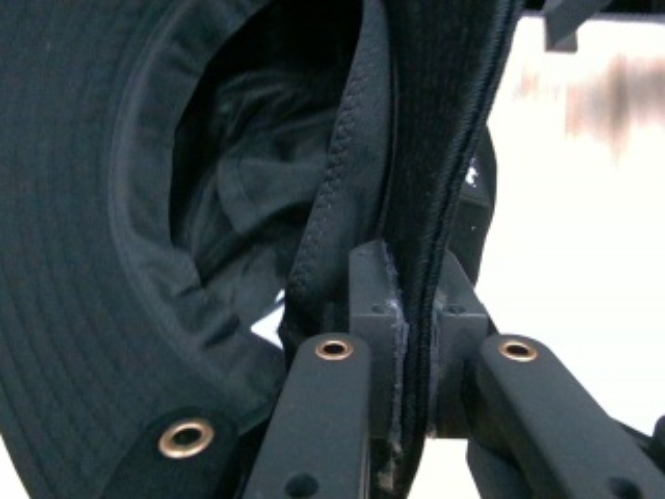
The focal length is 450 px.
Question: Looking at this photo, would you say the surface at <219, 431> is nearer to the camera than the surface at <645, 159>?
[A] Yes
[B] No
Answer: A

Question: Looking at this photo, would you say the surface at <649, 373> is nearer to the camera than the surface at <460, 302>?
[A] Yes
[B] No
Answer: B

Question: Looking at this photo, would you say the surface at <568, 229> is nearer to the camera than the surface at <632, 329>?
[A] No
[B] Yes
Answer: A

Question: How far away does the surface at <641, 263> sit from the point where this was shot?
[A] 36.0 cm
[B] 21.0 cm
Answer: B

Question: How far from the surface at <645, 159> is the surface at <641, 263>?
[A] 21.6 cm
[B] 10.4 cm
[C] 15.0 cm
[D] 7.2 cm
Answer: D

